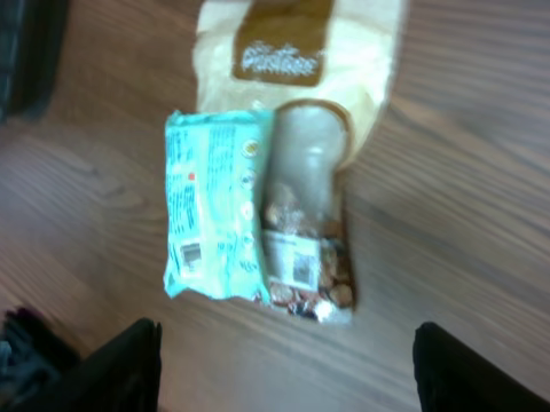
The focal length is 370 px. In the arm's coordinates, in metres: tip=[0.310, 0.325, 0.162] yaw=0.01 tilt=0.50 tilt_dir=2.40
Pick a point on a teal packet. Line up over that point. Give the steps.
Teal packet: pixel (217, 143)
Where the gripper would land: (392, 233)
Offset right in the picture: about -0.103 m
Offset up in the picture: about 0.059 m
Picture right, in the arm's axes = (cos(yaw), sin(yaw)) = (cos(0.01), sin(0.01)) = (1.000, 0.010)
Picture up, in the arm's axes = (-sin(yaw), cos(yaw)) = (-0.010, 1.000)
Move = offset right * picture right + offset up * picture up = -0.103 * (1.000, 0.010) + 0.059 * (-0.010, 1.000) = (-0.104, 0.058) m
New position = tip + move = (0.310, 0.325) + (-0.104, 0.058) = (0.206, 0.383) m
Length of the move = sqrt((-0.104)^2 + 0.058^2) = 0.119 m
Lined up already (within 0.02 m)? 0.119 >= 0.02, so no
